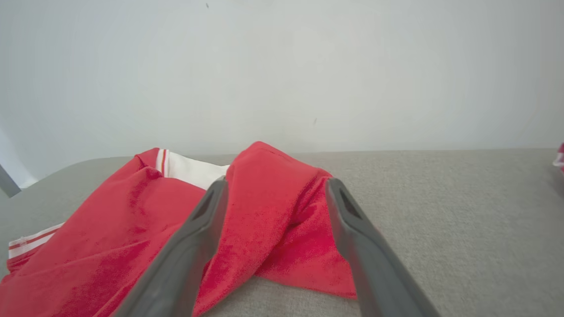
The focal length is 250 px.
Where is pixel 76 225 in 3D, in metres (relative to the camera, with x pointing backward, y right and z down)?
(-0.228, -0.199, 0.064)

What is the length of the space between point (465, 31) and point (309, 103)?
0.980 ft

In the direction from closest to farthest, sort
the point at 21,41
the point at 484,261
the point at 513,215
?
the point at 484,261
the point at 513,215
the point at 21,41

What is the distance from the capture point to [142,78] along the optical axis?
1.970 ft

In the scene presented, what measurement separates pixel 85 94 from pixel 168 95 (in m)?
0.25

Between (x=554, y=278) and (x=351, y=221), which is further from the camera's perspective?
(x=554, y=278)

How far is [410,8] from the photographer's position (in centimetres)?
42.7

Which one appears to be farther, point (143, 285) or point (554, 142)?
point (554, 142)

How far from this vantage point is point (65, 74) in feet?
2.10

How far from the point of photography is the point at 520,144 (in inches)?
18.39

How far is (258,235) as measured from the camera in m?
0.17

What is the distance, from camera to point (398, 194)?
24.7 centimetres

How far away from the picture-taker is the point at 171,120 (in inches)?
25.06

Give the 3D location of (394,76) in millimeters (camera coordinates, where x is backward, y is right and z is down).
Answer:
(-480, 217, -157)

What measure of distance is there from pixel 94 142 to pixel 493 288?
0.92 meters

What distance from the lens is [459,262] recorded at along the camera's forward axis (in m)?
0.17

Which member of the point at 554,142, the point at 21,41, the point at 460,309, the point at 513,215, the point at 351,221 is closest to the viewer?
the point at 351,221

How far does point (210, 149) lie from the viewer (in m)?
0.65

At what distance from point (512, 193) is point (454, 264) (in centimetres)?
11.5

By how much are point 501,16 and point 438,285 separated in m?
0.48

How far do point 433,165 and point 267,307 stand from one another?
0.807 feet

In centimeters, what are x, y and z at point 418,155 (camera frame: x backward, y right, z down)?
(-31.5, 17.8, -0.5)
